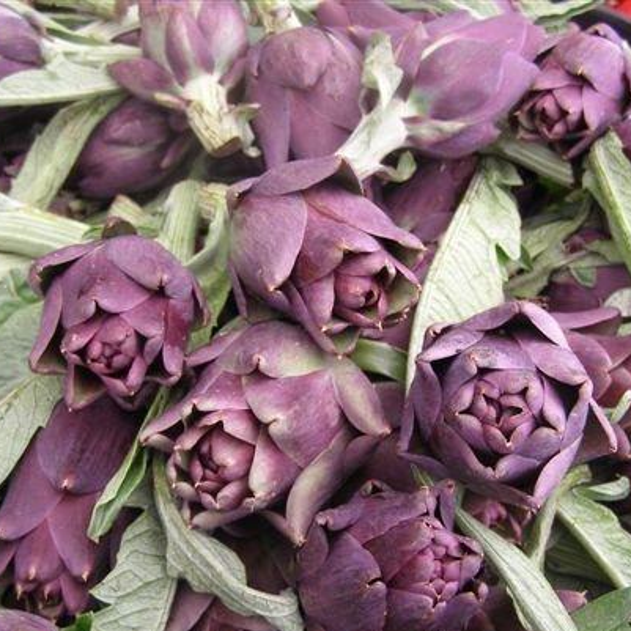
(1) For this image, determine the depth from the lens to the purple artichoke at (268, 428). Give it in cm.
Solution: About 53 cm
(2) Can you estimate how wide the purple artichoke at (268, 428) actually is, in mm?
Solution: About 71 mm
